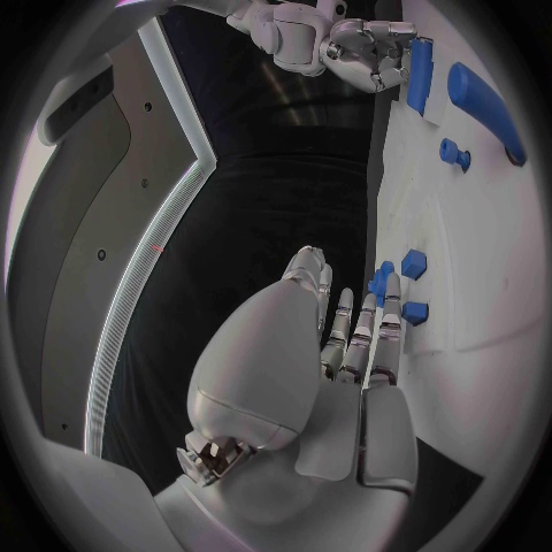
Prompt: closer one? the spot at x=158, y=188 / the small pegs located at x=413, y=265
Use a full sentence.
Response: Weighing the spot at x=158, y=188 against the small pegs located at x=413, y=265 for camera distance, the nearer is the small pegs located at x=413, y=265.

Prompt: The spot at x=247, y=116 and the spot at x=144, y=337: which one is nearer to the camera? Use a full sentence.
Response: For the spot at x=247, y=116 versus the spot at x=144, y=337, closer to the camera is the spot at x=144, y=337.

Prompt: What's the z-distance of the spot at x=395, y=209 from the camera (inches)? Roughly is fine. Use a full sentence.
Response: Looking through the camera, the spot at x=395, y=209 is about 6in away.

